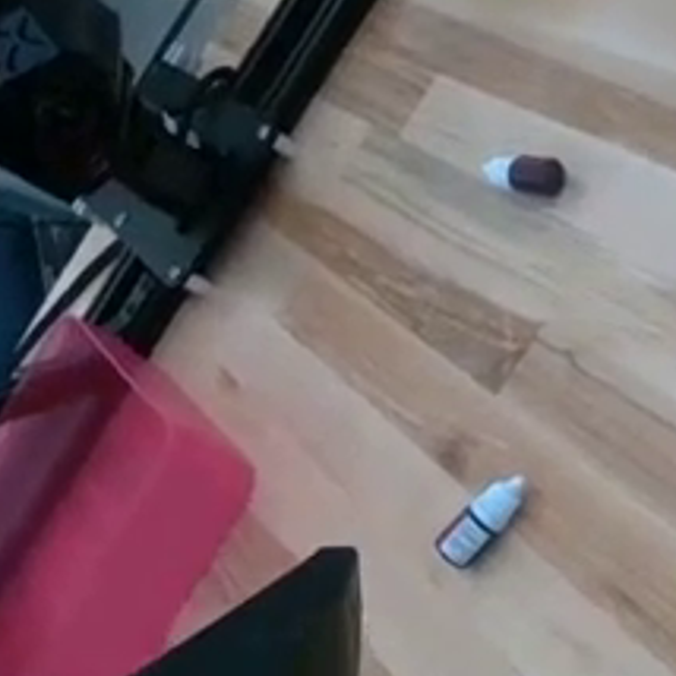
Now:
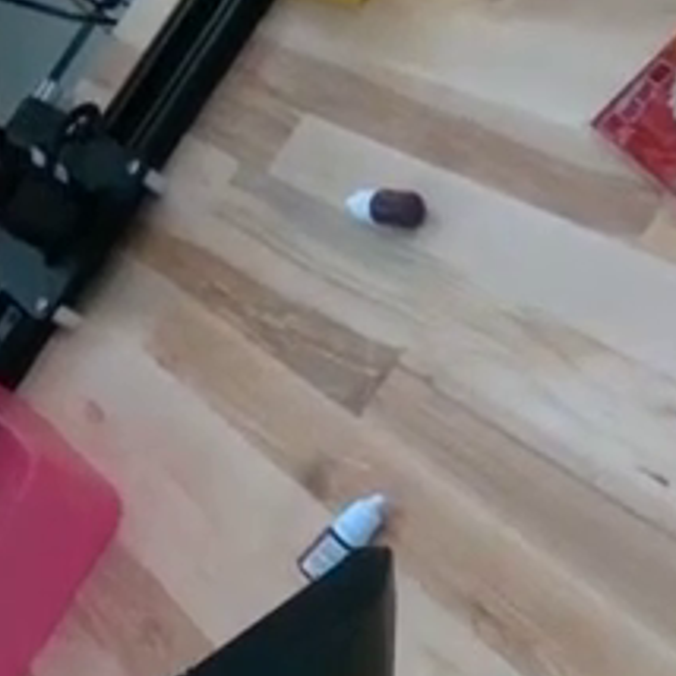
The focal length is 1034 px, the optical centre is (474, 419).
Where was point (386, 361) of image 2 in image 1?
[525, 336]
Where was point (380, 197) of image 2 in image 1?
[518, 163]
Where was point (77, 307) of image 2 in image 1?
[208, 275]
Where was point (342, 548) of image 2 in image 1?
[482, 530]
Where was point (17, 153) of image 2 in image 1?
[149, 119]
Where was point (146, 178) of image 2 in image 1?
[277, 142]
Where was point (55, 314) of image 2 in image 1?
[187, 281]
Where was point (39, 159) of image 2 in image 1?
[171, 125]
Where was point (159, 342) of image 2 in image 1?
[290, 311]
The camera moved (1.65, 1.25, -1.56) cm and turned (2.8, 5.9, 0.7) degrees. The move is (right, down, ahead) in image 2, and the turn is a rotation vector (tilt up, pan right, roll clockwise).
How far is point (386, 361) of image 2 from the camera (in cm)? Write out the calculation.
In image 1: (525, 336)
Lens distortion: small
Without the rotation = (525, 336) rotated by (-2.8, -5.9, -0.7) degrees = (418, 387)
Disparity in x = 418 - 386 = 32 px
Pixels from centre = 418 - 474 = -56 px
Depth = (focal length · move right - pixels from centre · move ahead) / disparity = (1034 · 1.65 - (-56) · (-1.56)) / 32 = (1706.1 - 87.36) / 32 = 1618.74 / 32 = 50.6 cm
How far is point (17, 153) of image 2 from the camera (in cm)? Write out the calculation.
In image 1: (149, 119)
Lens distortion: small
Without the rotation = (149, 119) rotated by (-2.8, -5.9, -0.7) degrees = (29, 167)
Disparity in y = 167 - 153 = 14 px
Pixels from centre = 167 - 419 = -252 px
Depth = (focal length · move down - pixels from centre · move ahead) / disparity = (1034 · 1.25 - (-252) · (-1.56)) / 14 = (1292.5 - 393.12) / 14 = 899.38 / 14 = 64.2 cm
